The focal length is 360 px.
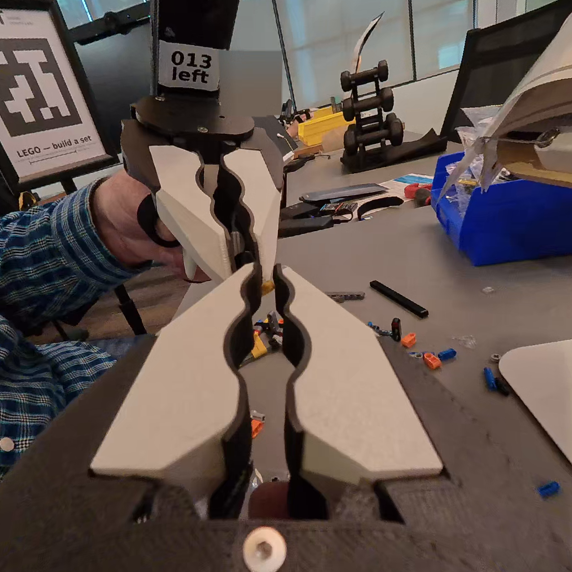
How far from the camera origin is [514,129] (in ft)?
0.781

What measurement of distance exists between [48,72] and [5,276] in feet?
1.993

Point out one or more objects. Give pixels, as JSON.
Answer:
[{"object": "yellow axle", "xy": [267, 286]}]

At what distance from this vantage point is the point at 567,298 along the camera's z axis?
36.9 centimetres

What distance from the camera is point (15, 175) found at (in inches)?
26.08

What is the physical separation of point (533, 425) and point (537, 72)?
8.55 inches

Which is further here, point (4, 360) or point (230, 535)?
point (4, 360)

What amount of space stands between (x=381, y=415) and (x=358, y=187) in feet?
3.075

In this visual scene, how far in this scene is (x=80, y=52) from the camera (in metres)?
3.326

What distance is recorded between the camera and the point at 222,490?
23.9cm

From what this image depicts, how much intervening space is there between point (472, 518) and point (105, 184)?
293mm

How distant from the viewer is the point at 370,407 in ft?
0.247

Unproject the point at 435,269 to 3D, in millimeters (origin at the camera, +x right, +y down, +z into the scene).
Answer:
(192, -20, 482)

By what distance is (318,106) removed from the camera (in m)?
4.958

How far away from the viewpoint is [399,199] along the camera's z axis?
787 millimetres

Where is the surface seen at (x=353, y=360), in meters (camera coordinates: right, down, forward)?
(0.016, 0.018, 0.087)
